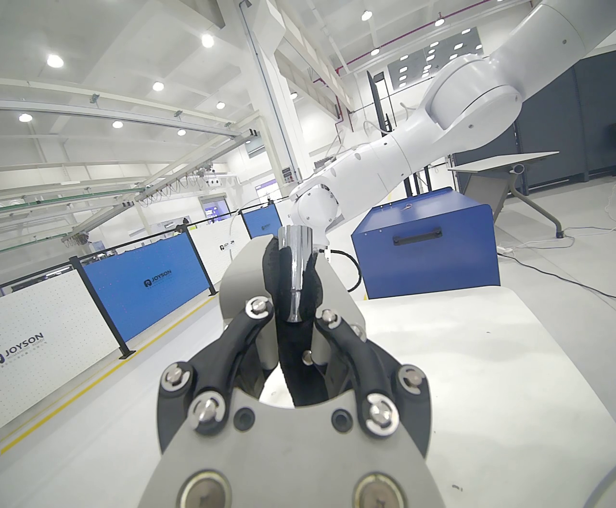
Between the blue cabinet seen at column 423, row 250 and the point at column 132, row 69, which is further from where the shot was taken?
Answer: the point at column 132, row 69
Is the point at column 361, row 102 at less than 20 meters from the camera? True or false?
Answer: true
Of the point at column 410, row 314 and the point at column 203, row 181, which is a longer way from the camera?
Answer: the point at column 203, row 181
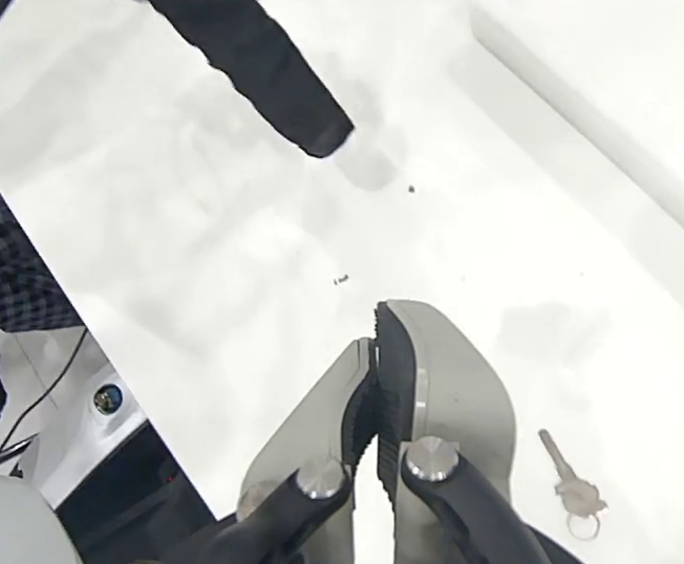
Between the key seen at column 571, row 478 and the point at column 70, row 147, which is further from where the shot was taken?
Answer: the point at column 70, row 147
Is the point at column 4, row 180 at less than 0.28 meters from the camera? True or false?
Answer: false
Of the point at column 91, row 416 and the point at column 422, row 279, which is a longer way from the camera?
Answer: the point at column 91, row 416
